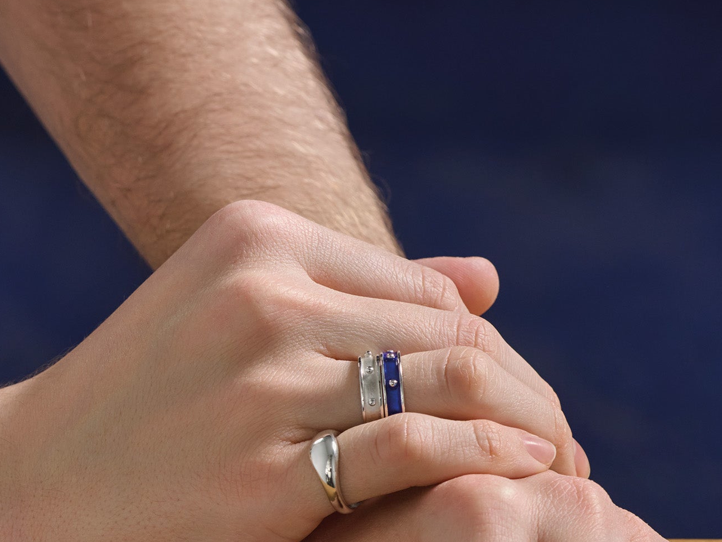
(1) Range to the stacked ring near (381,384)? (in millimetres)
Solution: Looks like 452 millimetres.
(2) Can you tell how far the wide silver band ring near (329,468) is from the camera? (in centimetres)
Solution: I'd estimate 44.2 centimetres.
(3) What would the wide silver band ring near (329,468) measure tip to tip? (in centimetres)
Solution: close to 2.1 centimetres
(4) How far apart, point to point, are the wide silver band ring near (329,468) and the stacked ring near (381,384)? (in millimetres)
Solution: Roughly 28 millimetres in a straight line.
